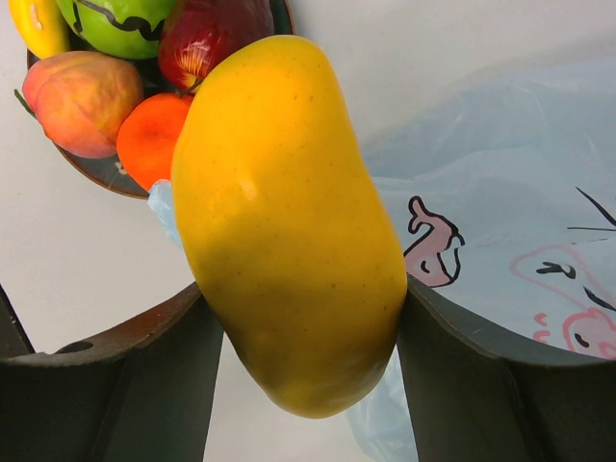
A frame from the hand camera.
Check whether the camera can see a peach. yes
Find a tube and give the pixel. I can't see the tube here.
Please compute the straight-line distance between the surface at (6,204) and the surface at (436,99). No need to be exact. 39 cm
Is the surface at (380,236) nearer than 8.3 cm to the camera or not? no
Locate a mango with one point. (290,221)
